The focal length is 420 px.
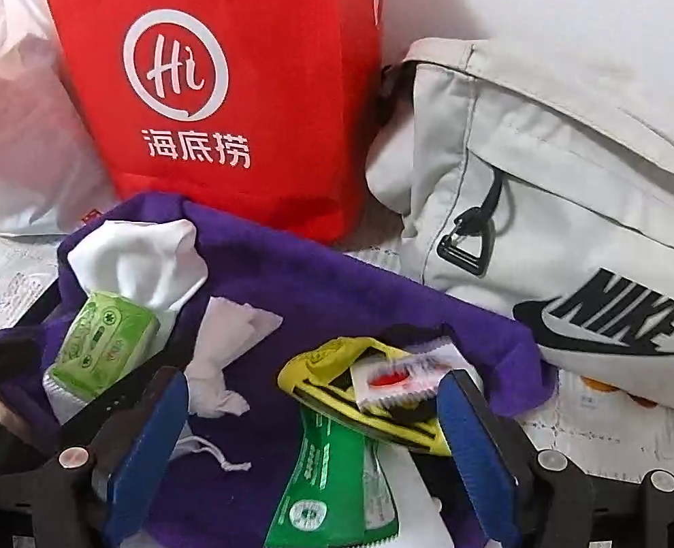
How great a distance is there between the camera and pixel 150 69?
0.241 meters

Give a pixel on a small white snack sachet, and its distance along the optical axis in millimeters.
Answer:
[400, 372], 218 millimeters

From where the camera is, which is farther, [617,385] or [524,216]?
[617,385]

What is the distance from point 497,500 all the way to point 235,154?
266mm

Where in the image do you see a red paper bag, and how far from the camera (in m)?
[222,60], 0.225 m

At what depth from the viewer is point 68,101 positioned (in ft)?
1.035

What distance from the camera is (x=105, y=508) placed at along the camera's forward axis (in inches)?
2.43

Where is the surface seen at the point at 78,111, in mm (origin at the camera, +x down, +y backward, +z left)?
(-155, -323, 245)

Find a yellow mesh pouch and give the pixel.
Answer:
(337,367)

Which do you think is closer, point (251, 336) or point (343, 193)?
point (251, 336)

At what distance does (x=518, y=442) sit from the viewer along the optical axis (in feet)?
0.265

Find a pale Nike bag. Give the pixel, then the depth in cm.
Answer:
(589,224), 19.5 cm

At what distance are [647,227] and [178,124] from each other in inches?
12.22

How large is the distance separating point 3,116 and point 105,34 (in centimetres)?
12.9

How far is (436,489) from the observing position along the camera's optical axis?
19.4 centimetres

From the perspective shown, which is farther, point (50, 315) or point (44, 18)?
point (44, 18)

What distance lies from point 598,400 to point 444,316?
0.137 meters

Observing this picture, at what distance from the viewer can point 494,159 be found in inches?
8.19

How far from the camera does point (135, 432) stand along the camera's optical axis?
8.0cm

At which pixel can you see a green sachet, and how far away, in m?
(325,481), 0.174 m

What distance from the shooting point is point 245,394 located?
0.254 m

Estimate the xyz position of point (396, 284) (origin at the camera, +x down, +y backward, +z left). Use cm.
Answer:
(0.7, -27.5, -3.9)

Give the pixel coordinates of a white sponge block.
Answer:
(400, 544)
